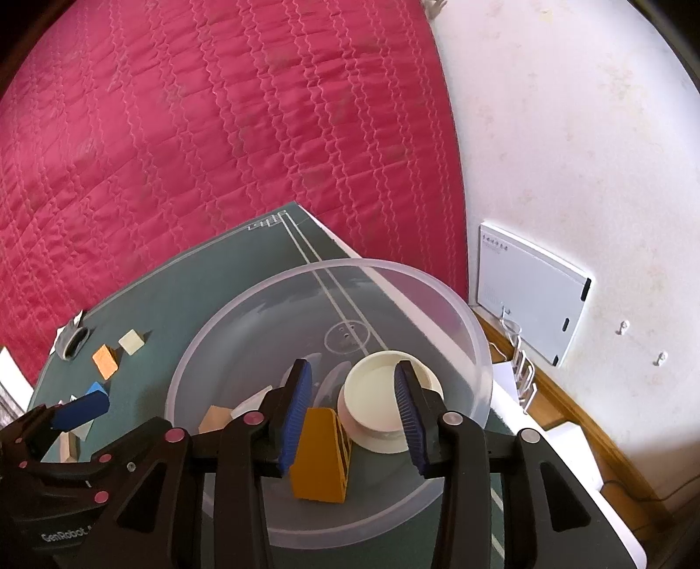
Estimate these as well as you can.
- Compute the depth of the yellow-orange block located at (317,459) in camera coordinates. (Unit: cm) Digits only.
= 12
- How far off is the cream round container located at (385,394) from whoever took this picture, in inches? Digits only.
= 6
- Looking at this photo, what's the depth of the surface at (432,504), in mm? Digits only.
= 106
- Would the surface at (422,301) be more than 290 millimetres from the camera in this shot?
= No.
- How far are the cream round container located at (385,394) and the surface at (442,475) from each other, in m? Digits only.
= 0.08
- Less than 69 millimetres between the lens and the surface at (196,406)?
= No.
